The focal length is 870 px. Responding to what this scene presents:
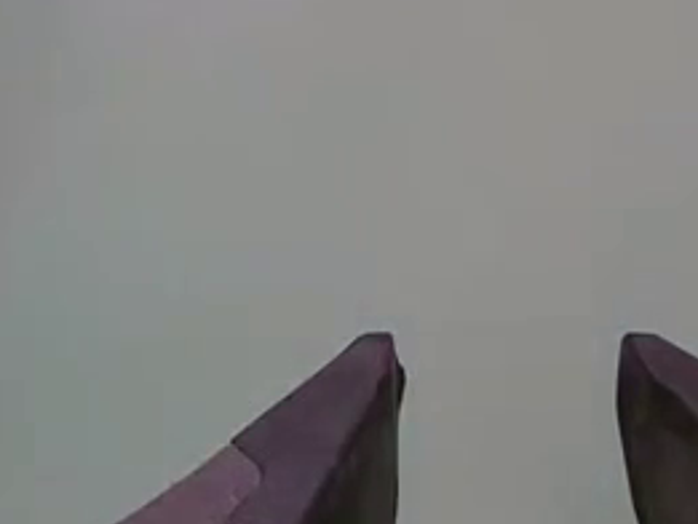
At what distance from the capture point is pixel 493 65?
26.2 centimetres

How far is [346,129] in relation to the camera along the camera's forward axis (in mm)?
261

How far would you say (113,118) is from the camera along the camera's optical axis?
286mm

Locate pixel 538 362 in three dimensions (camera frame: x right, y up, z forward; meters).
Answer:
(0.046, -0.024, 0.206)

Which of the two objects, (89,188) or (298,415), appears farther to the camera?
(89,188)

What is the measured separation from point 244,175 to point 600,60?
4.41 inches

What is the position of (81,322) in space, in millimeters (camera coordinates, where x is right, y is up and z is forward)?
(-72, -16, 244)

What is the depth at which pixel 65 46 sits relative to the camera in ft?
1.022

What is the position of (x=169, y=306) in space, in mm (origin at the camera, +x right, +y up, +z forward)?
(-48, -12, 240)

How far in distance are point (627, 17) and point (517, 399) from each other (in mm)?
131

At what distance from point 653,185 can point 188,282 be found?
129 millimetres

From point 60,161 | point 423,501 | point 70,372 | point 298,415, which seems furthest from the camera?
point 60,161

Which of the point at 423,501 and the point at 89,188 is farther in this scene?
the point at 89,188

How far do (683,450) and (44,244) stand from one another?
218 mm

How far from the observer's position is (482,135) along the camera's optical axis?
0.813 feet

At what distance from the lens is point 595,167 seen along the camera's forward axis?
233 mm

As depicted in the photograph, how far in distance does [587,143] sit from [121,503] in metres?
0.153

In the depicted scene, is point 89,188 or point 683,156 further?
point 89,188

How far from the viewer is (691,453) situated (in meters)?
0.081

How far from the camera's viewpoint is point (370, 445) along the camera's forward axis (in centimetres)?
8.3

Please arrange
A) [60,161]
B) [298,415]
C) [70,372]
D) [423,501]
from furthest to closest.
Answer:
1. [60,161]
2. [70,372]
3. [423,501]
4. [298,415]

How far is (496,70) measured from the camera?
26.1 centimetres

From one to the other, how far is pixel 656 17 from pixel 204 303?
0.160m
